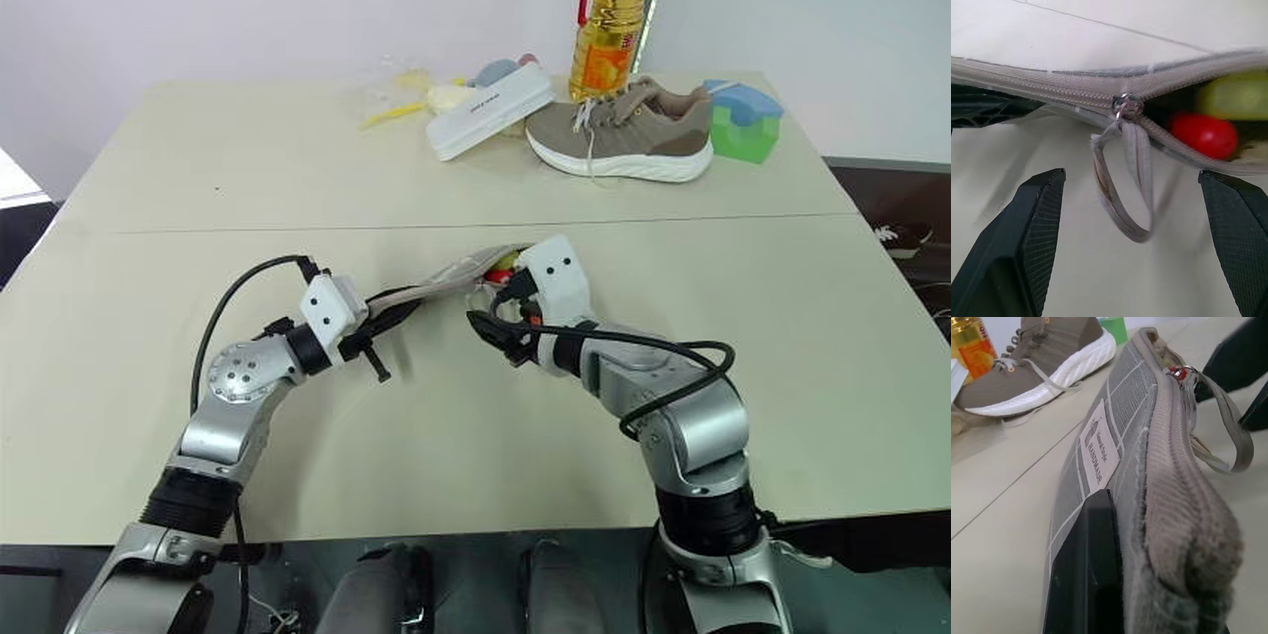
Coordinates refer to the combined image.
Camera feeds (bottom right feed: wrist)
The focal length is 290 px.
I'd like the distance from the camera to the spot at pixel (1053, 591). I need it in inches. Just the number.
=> 2.7
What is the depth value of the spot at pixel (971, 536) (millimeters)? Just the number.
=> 208
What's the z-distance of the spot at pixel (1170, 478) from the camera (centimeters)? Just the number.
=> 6.6
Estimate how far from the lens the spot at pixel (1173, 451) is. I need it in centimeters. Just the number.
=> 7.1
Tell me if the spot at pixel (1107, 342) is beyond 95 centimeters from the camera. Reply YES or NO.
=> NO.
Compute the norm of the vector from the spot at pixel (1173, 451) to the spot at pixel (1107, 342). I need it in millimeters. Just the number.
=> 434
